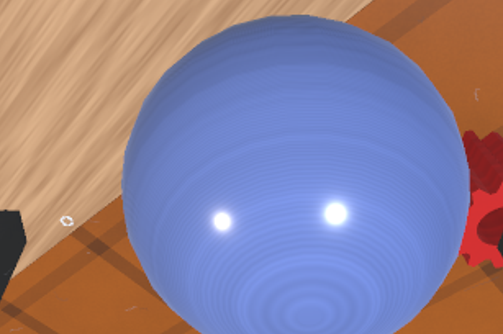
(1) Do you need to move left to be aligned with the gear?
Solution: no
(2) What two moves in the plane perpendicular to the gripper's axis would put the TCP in line with the ball in inches? Answer in a sentence.
Solution: The gripper is lined up with the ball once it moves 0.1 inches to the right and 1.2 inches up.
